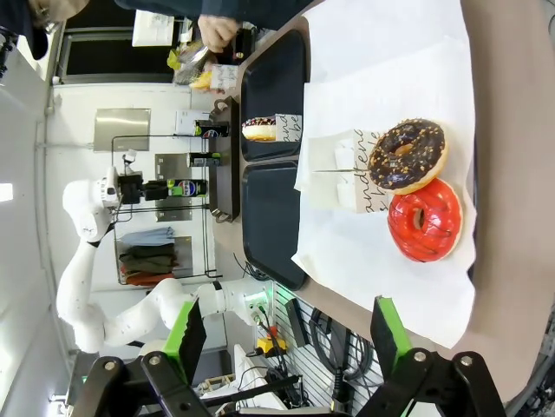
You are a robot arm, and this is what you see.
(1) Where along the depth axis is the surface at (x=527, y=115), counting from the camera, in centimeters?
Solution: around 21.7 cm
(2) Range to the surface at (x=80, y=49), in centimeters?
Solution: around 305.2 cm
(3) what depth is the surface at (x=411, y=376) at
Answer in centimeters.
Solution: around 7.7 cm
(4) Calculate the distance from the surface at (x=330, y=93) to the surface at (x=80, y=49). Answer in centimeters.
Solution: around 415.1 cm
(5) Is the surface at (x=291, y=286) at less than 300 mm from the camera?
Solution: no
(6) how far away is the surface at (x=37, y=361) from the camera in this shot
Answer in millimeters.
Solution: around 2419 mm
